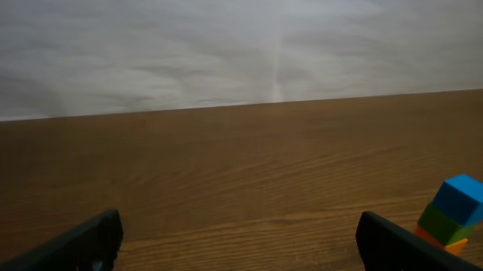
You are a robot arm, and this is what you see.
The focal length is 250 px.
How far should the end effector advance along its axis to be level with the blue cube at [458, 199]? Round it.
approx. 4 inches

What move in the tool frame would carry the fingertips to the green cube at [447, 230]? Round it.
7 inches to the right, 4 inches down and 3 inches forward

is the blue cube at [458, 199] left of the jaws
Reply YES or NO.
NO

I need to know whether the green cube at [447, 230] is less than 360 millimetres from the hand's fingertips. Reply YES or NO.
YES

